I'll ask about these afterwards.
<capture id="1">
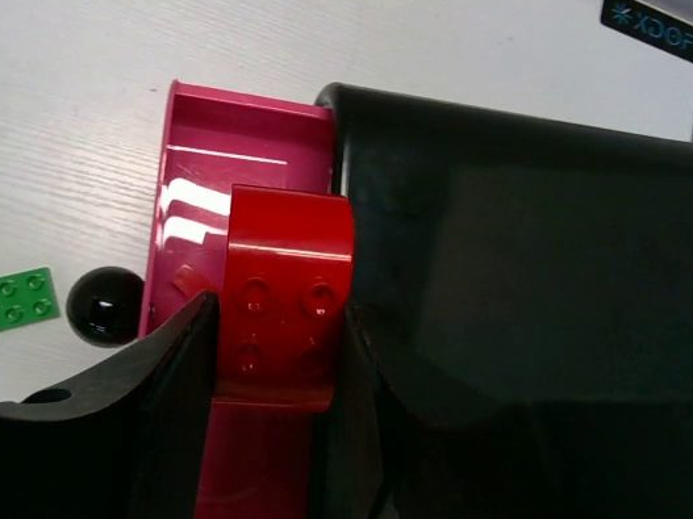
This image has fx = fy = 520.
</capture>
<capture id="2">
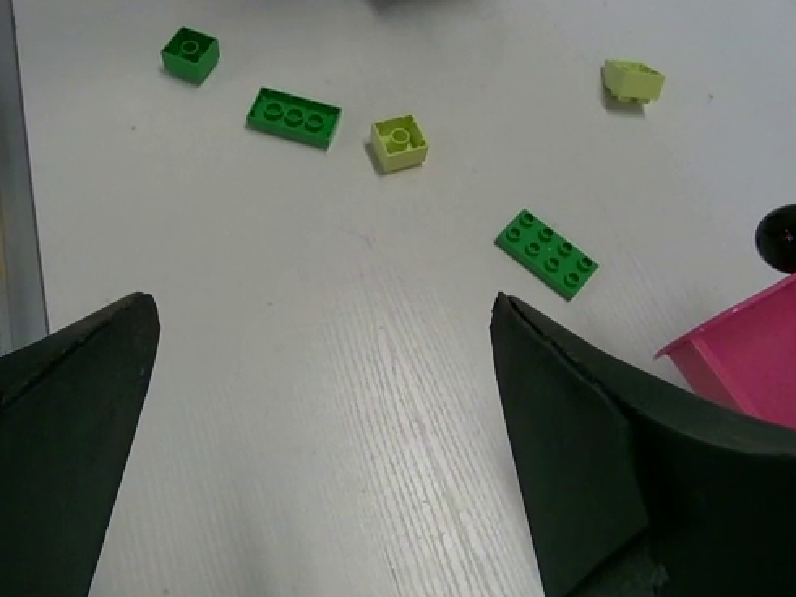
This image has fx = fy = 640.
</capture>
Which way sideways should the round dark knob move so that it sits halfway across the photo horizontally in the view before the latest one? right
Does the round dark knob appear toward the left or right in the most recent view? right
